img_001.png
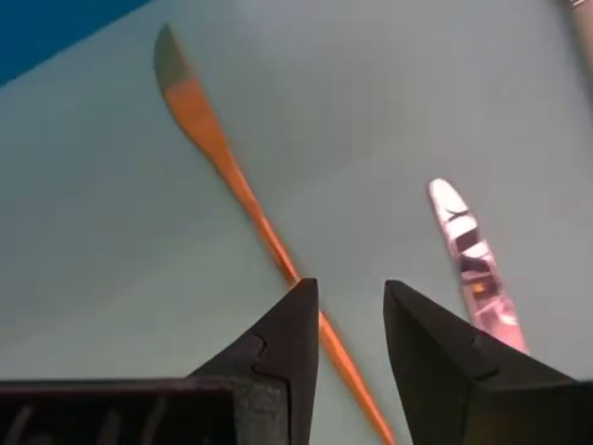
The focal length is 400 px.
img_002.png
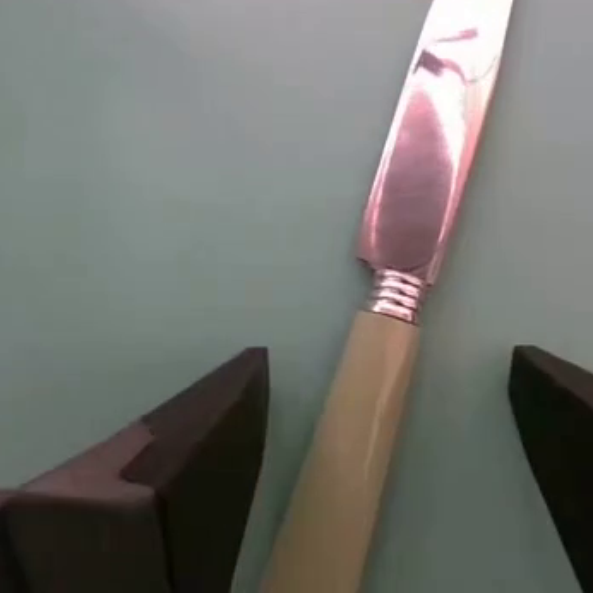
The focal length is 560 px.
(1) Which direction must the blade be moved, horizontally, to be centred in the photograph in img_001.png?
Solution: left
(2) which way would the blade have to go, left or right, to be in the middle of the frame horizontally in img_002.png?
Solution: left
